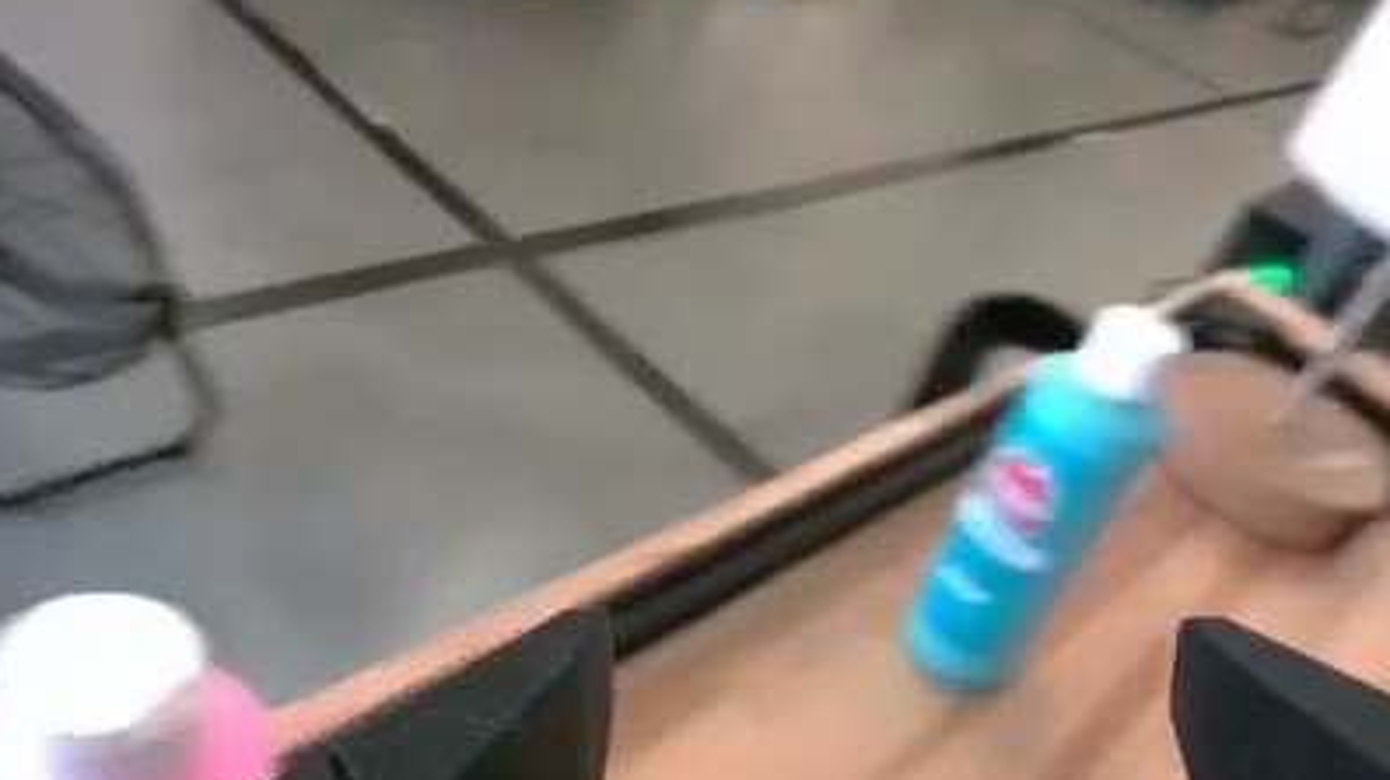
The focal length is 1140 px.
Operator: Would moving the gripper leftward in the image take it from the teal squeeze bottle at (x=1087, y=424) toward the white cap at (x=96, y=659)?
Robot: yes
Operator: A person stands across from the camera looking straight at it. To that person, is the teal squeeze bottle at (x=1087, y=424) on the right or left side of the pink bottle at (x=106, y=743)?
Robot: left
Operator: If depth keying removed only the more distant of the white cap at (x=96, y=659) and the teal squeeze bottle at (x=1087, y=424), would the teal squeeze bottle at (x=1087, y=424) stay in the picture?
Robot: no
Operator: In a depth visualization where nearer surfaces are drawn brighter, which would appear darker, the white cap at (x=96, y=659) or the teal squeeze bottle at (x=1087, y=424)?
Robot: the teal squeeze bottle
